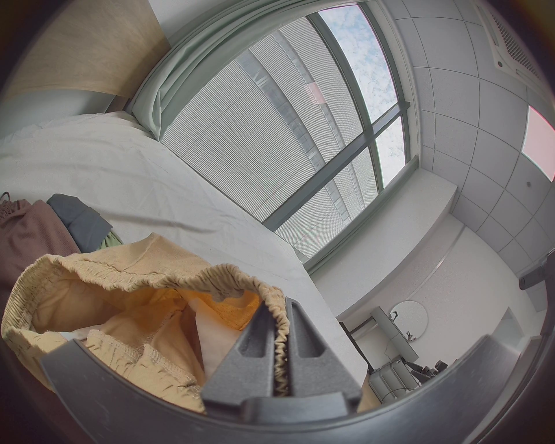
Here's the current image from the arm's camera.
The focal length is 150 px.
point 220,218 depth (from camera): 76.7 cm
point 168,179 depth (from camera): 57.5 cm
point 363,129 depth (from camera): 145.9 cm
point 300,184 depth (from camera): 155.0 cm
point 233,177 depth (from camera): 119.2 cm
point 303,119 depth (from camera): 114.2 cm
